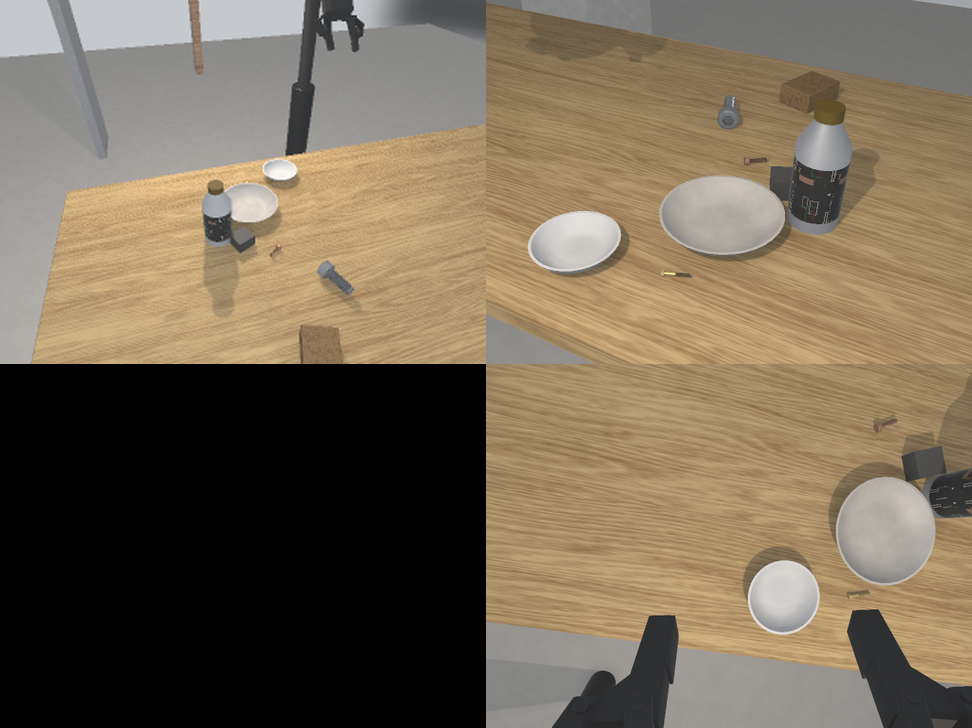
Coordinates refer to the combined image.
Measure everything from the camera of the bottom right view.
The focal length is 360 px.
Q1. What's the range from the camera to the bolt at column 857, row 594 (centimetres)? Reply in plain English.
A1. The depth of the bolt at column 857, row 594 is 47.1 centimetres.

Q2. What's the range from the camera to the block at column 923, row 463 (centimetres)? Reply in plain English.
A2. The depth of the block at column 923, row 463 is 45.8 centimetres.

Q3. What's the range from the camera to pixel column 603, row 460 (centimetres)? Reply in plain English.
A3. The depth of pixel column 603, row 460 is 42.1 centimetres.

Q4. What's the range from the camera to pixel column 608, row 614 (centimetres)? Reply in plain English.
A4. The depth of pixel column 608, row 614 is 42.6 centimetres.

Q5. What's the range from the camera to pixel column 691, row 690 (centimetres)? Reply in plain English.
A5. The depth of pixel column 691, row 690 is 130.8 centimetres.

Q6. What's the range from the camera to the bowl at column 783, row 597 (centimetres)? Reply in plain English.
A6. The depth of the bowl at column 783, row 597 is 45.6 centimetres.

